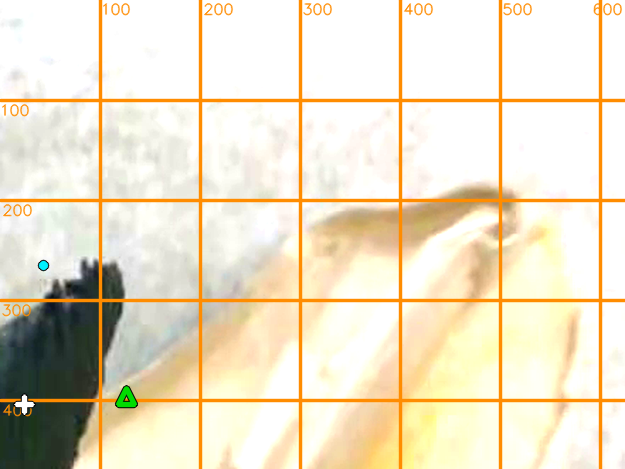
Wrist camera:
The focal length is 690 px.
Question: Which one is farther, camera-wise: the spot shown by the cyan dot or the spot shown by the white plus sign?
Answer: the spot shown by the cyan dot

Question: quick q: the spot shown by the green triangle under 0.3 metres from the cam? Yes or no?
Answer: yes

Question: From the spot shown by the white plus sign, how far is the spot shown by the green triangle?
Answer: roughly 0.107 metres

